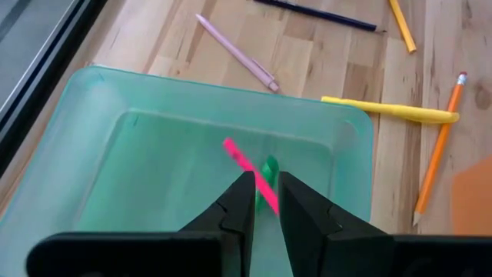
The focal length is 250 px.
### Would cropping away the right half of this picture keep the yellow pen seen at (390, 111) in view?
no

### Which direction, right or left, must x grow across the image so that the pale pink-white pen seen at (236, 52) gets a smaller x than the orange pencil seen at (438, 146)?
right

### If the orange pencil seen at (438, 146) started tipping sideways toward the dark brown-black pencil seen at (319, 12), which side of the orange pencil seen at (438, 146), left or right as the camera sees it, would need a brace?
left

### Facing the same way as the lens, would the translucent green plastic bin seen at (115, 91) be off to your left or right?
left

